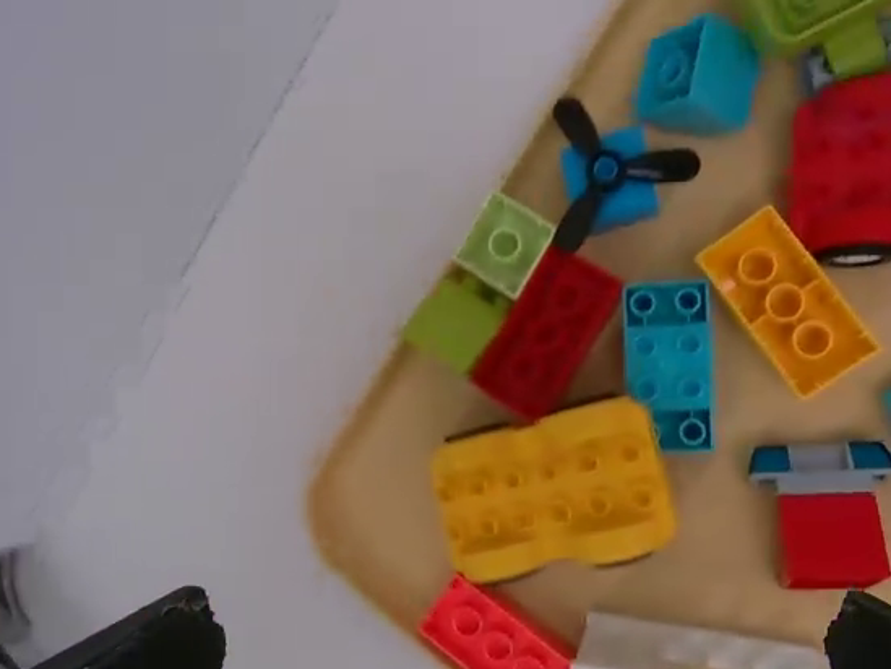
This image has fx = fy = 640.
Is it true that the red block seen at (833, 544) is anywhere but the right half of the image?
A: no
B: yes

A

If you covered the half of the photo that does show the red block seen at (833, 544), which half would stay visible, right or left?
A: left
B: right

A

